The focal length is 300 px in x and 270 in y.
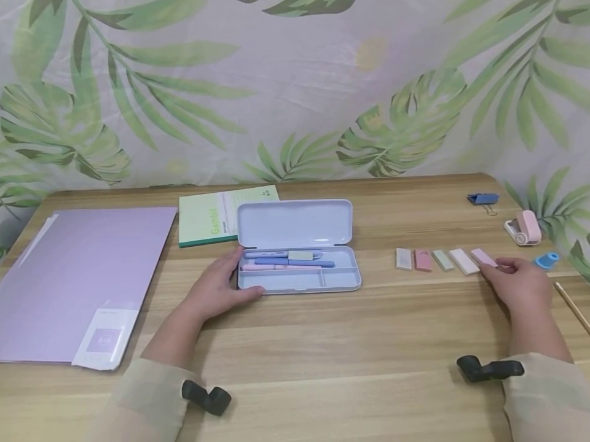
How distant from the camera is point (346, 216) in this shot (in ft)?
1.763

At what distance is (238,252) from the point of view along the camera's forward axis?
1.646 feet

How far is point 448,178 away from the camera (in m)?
0.729

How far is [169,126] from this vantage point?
513mm

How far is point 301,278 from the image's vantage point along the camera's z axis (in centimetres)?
49.6

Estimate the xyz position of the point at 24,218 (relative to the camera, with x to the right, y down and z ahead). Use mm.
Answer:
(-570, -7, 586)

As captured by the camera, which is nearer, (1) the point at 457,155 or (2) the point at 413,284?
(2) the point at 413,284

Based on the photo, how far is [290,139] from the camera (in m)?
0.568

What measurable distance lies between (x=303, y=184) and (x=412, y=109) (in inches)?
10.49

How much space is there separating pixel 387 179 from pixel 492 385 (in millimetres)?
464

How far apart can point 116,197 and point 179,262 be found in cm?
25.2

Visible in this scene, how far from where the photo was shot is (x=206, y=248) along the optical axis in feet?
1.765

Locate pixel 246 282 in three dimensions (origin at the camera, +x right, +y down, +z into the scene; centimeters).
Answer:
(-8.0, 11.2, 48.4)

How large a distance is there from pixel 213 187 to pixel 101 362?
1.330 ft

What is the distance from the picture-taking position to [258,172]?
2.116 ft

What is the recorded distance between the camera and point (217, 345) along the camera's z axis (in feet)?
1.374

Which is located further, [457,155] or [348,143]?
[457,155]

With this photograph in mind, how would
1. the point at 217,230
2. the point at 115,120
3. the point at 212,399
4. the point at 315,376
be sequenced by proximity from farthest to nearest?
the point at 217,230
the point at 115,120
the point at 315,376
the point at 212,399

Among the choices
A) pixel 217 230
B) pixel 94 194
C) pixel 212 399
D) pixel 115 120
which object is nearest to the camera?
pixel 212 399

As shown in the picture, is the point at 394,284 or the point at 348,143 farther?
the point at 348,143

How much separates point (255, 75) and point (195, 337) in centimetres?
44.1

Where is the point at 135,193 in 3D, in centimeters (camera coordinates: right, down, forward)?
(-34.9, -6.8, 62.9)

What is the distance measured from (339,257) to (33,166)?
0.623 meters
